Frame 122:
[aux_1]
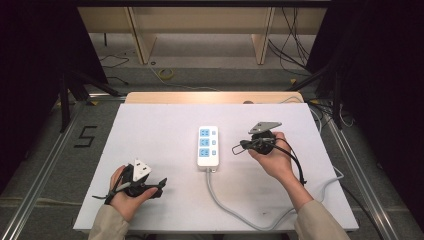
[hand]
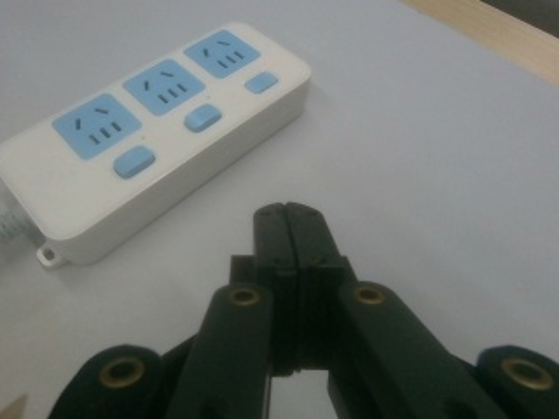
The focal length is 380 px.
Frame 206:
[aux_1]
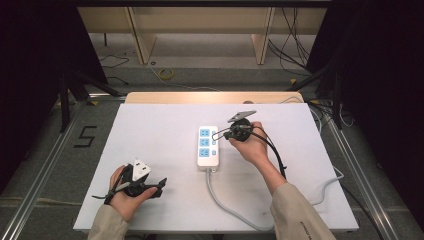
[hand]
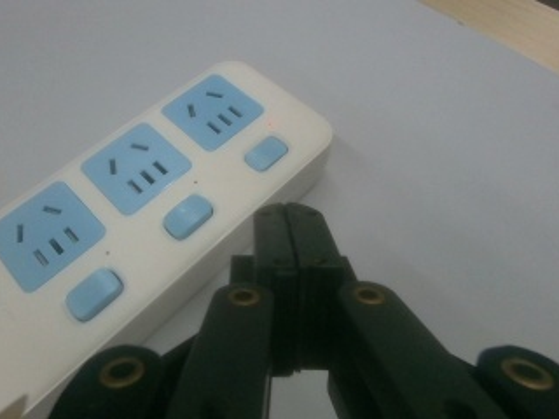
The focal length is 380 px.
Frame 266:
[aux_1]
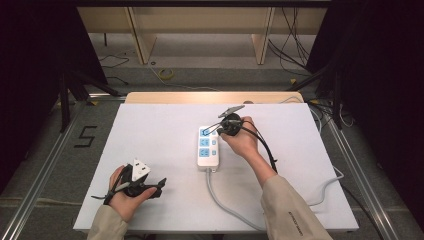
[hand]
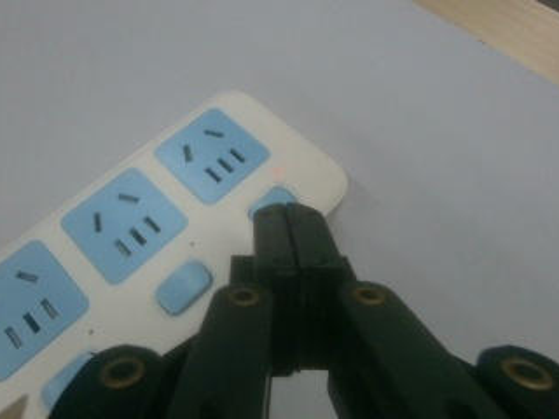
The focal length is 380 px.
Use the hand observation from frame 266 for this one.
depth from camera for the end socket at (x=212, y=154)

around 147 mm

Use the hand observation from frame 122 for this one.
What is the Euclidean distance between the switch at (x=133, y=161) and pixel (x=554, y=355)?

around 212 mm

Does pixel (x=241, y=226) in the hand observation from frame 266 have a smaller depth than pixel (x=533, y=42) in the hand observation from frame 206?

yes

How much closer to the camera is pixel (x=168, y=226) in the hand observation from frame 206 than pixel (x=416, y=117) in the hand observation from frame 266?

66 mm

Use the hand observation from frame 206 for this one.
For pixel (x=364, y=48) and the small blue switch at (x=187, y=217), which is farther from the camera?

pixel (x=364, y=48)

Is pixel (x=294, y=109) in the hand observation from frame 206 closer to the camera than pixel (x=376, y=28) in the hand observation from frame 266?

yes

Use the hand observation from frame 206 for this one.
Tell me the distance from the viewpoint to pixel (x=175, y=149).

around 155 mm

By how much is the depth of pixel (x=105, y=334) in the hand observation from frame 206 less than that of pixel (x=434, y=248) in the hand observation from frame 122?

83 mm

